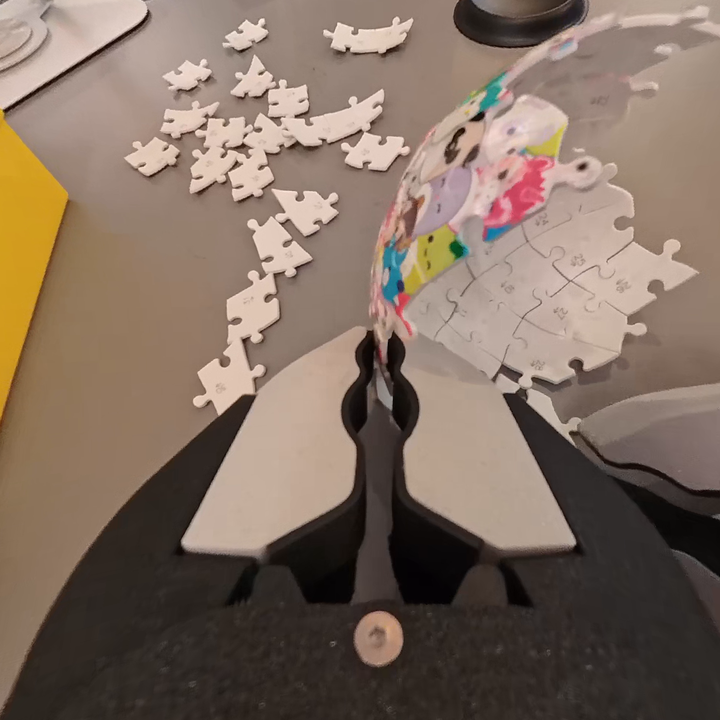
Input: Looking at this photo, what's the depth of the surface at x=689, y=525? Round it.
Output: about 10 cm
Input: Is it the surface at x=391, y=58 or the surface at x=206, y=682 that's farther from the camera?
Output: the surface at x=391, y=58
Input: Camera-to-surface at x=325, y=439 range? Round it.
Output: about 8 cm
Input: Give me the range from the camera to the surface at x=296, y=298. Round it.
Output: about 21 cm
